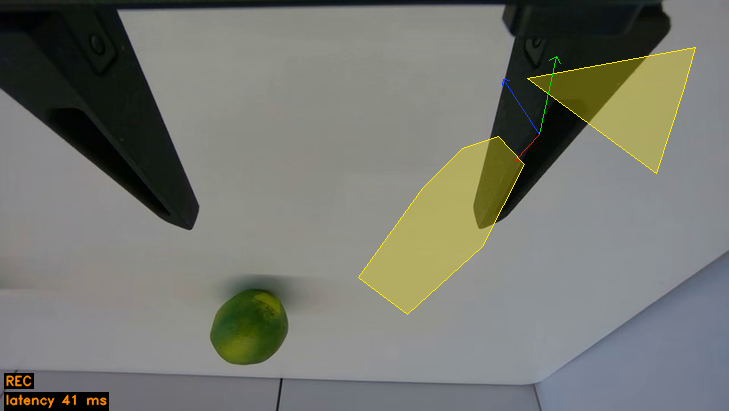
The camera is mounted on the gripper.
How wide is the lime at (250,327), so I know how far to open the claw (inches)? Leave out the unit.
2.7
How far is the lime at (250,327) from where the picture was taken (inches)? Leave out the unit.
12.3
